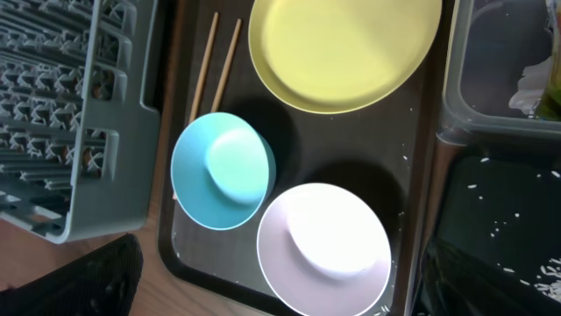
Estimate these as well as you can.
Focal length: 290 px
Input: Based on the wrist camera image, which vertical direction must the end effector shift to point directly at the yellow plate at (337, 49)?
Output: Up.
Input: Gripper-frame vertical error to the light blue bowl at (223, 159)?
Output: Down: 0.073 m.
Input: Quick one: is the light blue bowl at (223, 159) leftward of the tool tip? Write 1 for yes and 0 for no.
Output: 1
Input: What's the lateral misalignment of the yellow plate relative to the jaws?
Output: Right: 0.059 m.
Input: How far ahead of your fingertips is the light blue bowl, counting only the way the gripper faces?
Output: 0.235 m.
